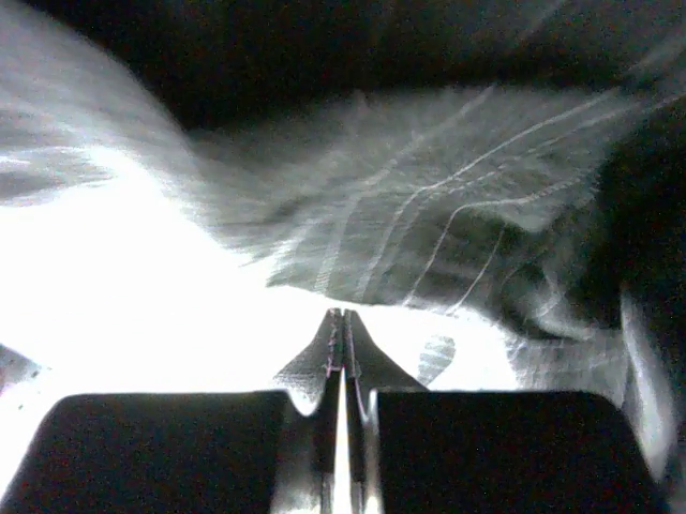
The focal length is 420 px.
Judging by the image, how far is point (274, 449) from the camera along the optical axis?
0.122ft

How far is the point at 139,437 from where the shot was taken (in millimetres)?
33

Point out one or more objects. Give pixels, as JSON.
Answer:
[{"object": "shirt", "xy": [429, 214]}]

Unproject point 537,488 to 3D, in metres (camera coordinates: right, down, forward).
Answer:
(0.014, 0.016, 0.030)

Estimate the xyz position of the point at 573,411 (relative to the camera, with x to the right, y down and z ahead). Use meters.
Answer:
(0.019, 0.012, 0.034)

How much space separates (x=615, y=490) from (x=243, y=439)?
0.090 ft

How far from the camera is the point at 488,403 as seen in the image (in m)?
0.035

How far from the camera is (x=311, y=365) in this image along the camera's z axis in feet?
0.305

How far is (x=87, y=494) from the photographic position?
0.100 feet

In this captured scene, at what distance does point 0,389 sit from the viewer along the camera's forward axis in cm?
48.3

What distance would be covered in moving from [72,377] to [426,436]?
21.75 inches

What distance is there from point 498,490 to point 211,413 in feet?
0.074

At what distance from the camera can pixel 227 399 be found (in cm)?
3.5

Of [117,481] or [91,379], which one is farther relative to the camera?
[91,379]

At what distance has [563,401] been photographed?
3.5 centimetres

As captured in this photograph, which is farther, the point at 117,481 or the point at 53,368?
the point at 53,368
